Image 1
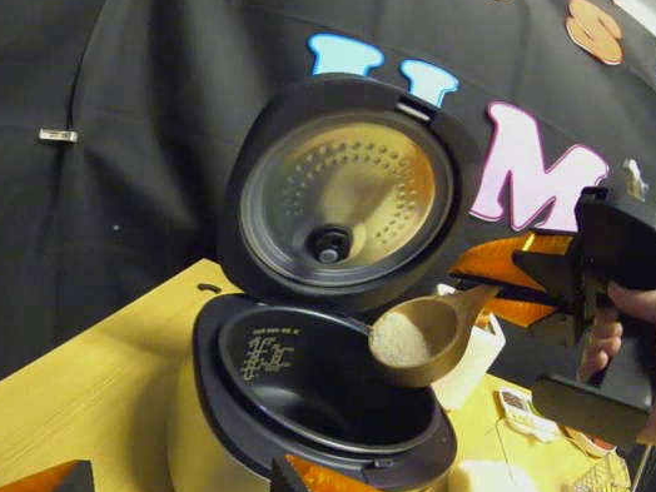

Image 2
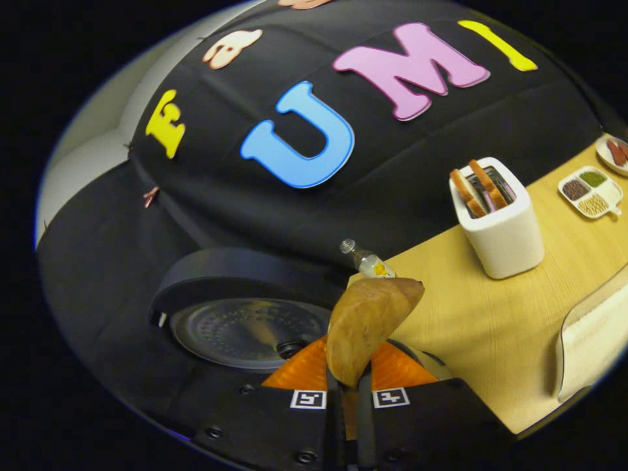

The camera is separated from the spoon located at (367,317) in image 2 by 79 millimeters.
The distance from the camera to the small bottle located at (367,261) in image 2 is 512 millimeters.
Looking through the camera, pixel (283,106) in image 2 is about 491 millimeters away.
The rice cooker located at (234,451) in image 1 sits 207 millimeters from the camera.
